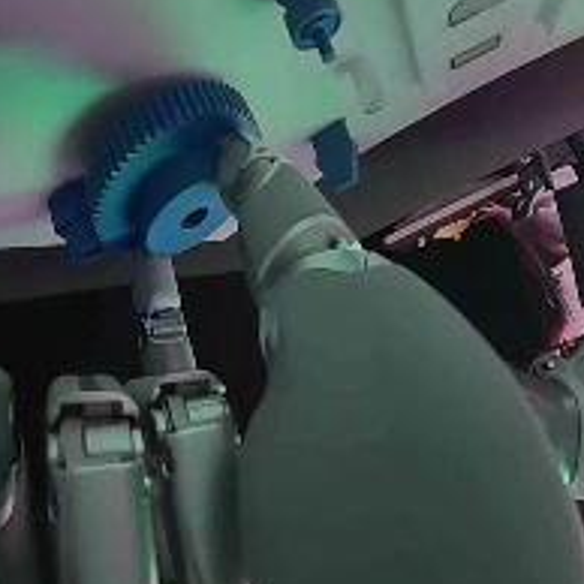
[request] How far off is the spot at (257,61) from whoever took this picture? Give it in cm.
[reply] Its depth is about 12.5 cm.
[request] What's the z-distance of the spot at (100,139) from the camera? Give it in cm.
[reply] Roughly 12.0 cm from the viewpoint.
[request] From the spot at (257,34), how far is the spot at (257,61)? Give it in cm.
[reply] ~1.2 cm
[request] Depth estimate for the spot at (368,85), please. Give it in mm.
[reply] About 147 mm.
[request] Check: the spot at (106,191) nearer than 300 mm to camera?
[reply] Yes.
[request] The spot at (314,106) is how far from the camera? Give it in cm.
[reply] 17.2 cm, roughly.
